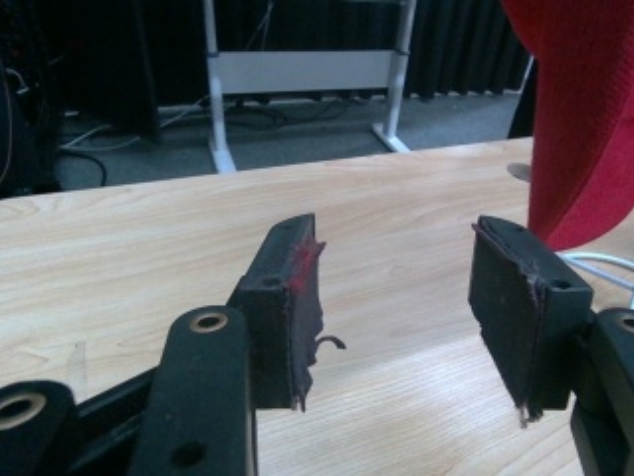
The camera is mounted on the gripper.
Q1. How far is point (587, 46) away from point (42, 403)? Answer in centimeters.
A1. Straight line: 12.9 centimeters.

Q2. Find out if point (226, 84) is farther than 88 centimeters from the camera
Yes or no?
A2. yes

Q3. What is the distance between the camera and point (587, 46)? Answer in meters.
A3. Maybe 0.099 meters.

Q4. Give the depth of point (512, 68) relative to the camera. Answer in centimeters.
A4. The depth is 247.4 centimeters.

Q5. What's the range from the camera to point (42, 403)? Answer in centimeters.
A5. 5.7 centimeters from the camera.

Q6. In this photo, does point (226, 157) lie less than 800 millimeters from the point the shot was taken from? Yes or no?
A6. no

